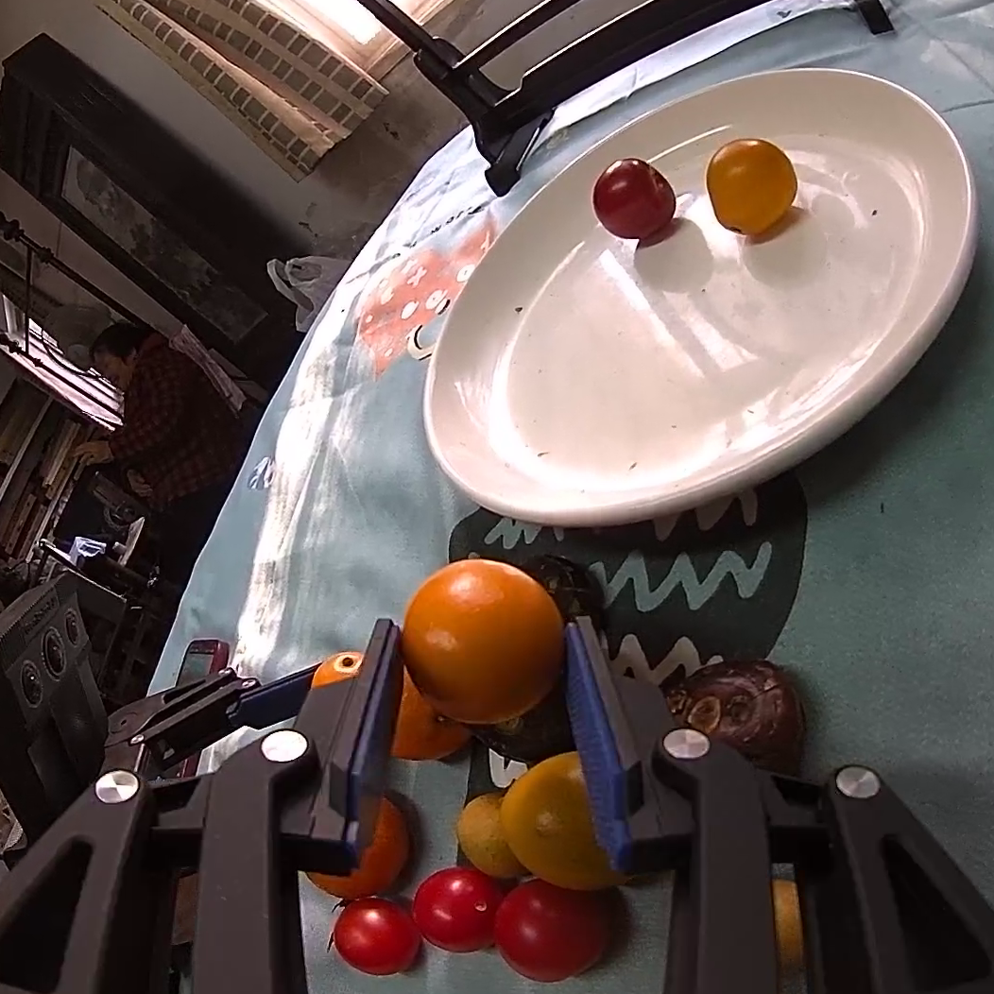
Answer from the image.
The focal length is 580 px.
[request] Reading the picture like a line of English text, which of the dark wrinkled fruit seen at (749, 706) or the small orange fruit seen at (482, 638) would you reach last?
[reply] the dark wrinkled fruit
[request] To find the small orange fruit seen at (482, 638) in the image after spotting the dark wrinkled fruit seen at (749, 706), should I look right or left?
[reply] left
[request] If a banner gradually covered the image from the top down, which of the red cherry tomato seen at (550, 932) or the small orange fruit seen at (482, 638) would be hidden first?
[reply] the small orange fruit
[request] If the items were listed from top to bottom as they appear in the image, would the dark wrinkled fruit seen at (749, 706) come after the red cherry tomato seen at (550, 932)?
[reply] no
